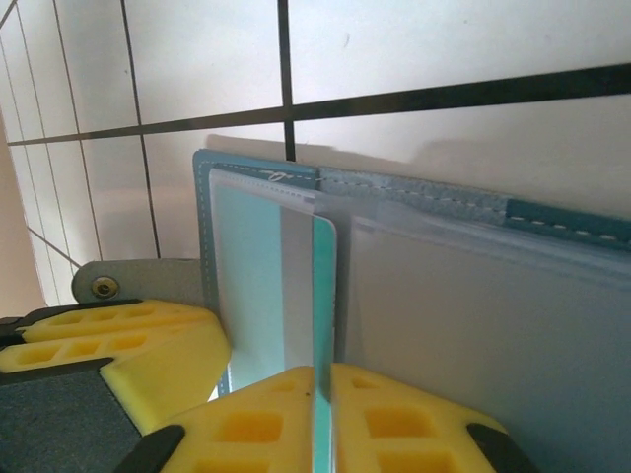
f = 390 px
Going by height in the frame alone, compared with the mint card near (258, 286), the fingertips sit lower.
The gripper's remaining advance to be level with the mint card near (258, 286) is 3 centimeters.
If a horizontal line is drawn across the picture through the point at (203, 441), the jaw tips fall above it.
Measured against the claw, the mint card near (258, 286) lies left.
